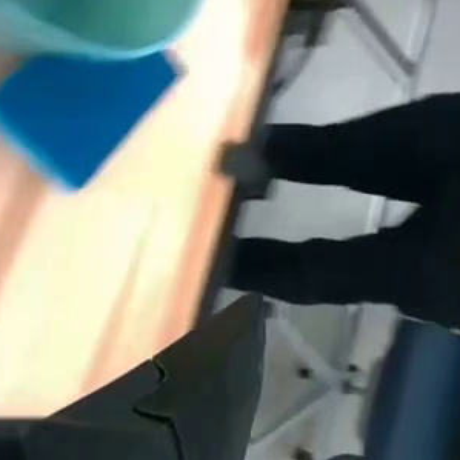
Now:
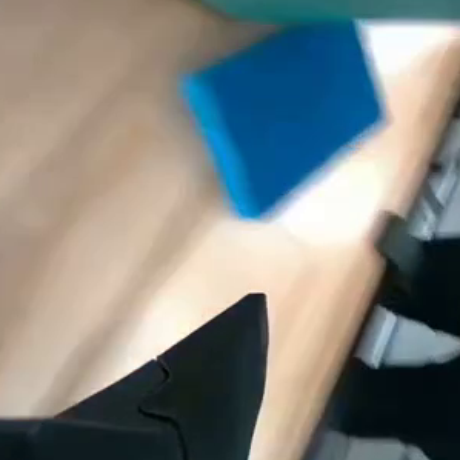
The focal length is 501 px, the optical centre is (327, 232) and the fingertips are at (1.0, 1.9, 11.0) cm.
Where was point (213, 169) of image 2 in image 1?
[27, 165]
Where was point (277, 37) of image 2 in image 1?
[39, 60]
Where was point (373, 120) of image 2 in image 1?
[170, 80]
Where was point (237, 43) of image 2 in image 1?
[7, 68]
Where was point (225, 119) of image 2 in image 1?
[22, 129]
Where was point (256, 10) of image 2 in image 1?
out of view
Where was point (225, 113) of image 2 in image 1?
[21, 124]
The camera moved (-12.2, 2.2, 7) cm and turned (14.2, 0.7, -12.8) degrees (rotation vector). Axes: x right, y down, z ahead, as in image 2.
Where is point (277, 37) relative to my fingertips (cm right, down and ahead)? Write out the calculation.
Match in image 1: (39, 60)
Lens distortion: small
Without the rotation = (39, 60) rotated by (-14.2, -0.7, 12.8) degrees = (79, 133)
Disparity in x = 79 - 277 = -198 px
Pixels from centre = 79 - 327 = -248 px
Depth = (focal length * move right - pixels from centre * move ahead) / disparity = (501 * (-12.2) - (-248) * 7) / (-198) = (-6112.2 - (-1736)) / (-198) = -4376.2 / (-198) = 22.1 cm
Right of the camera = (x - centre x) * depth / focal length = (277 - 327) * 22.1 / 501 = -2.2 cm
Down from the camera = (y - centre y) * depth / focal length = (37 - 232) * 22.1 / 501 = -8.6 cm
Offset = (right, down, depth) - fingertips = (-2.2, -8.6, 22.1) - (1.0, 1.9, 11.0) = (-3.2, -10.5, 11.1) cm
Between the fingers? no
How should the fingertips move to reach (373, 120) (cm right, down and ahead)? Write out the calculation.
Match in image 1: (170, 80)
Lens distortion: small
Without the rotation = (170, 80) rotated by (-14.2, -0.7, 12.8) degrees = (194, 178)
Disparity in x = 194 - 373 = -179 px
Pixels from centre = 194 - 327 = -133 px
Depth = (focal length * move right - pixels from centre * move ahead) / disparity = (501 * (-12.2) - (-133) * 7) / (-179) = (-6112.2 - (-931)) / (-179) = -5181.2 / (-179) = 28.9 cm
Right of the camera = (x - centre x) * depth / focal length = (373 - 327) * 28.9 / 501 = 2.7 cm
Down from the camera = (y - centre y) * depth / focal length = (120 - 232) * 28.9 / 501 = -6.5 cm
Offset = (right, down, depth) - fingertips = (2.7, -6.5, 28.9) - (1.0, 1.9, 11.0) = (1.7, -8.4, 17.9) cm
Between the fingers? no
